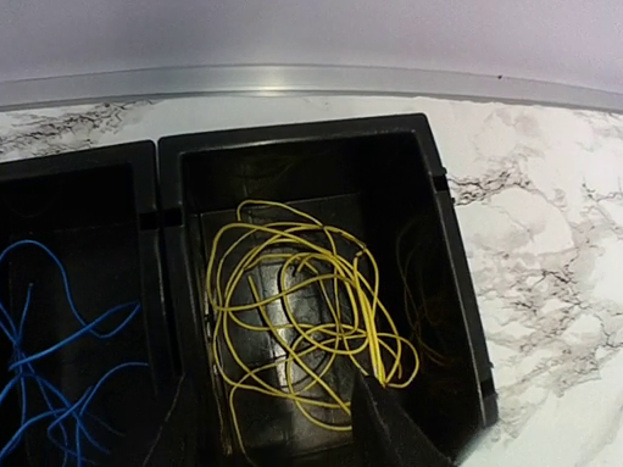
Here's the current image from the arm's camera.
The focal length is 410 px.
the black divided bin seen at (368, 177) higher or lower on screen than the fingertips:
higher
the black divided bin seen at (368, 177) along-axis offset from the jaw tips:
13.6 cm
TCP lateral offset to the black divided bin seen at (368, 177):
5.2 cm to the right
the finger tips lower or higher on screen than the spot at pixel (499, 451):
higher
